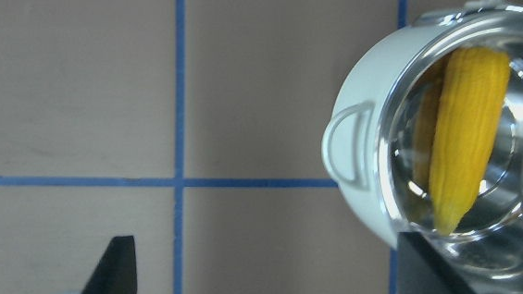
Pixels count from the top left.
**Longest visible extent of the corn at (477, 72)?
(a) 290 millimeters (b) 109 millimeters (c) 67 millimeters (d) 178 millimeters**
(d) 178 millimeters

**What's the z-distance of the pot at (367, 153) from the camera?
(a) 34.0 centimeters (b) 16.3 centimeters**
(a) 34.0 centimeters

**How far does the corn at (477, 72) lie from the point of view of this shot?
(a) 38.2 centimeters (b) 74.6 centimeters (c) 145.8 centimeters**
(a) 38.2 centimeters

